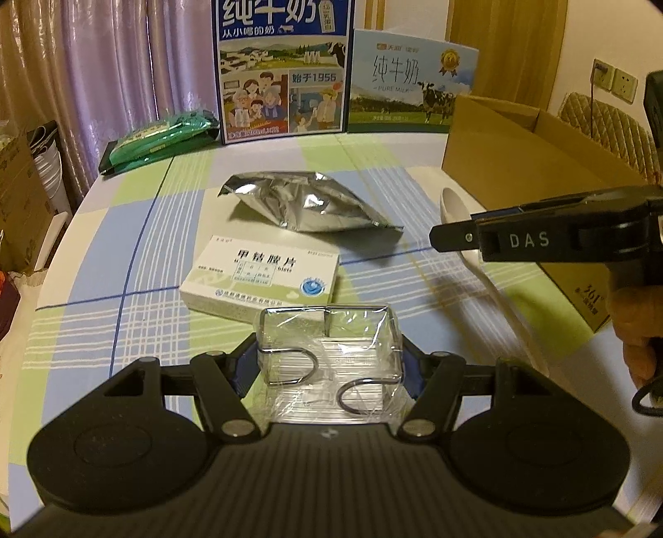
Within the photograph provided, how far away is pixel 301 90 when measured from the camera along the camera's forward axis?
0.460 meters

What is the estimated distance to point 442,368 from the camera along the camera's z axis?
0.287ft

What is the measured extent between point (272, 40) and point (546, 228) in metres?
0.472

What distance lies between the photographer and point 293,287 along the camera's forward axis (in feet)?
0.782

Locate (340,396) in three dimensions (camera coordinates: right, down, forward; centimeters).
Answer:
(0.5, 5.8, 12.8)

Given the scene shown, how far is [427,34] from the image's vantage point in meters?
0.617

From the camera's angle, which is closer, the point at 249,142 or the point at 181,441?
the point at 181,441

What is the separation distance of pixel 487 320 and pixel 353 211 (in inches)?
6.22

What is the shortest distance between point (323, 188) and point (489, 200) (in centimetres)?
23.6

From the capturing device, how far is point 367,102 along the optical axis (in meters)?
0.503

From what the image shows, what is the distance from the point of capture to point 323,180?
29.1 cm

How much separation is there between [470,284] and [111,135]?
155.3cm

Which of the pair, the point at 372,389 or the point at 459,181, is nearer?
the point at 372,389

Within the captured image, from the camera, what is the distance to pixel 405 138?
539mm

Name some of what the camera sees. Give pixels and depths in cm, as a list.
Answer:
- crumpled silver foil pouch (306, 203): 29.5 cm
- open brown cardboard box (489, 157): 34.5 cm
- pale speckled plastic spoon (453, 206): 21.7 cm
- blue-and-green checked tablecloth (103, 257): 28.1 cm

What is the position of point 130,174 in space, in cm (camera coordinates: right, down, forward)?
(-32.4, -14.7, 41.2)

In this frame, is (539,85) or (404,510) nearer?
(404,510)

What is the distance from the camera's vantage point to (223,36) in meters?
0.354
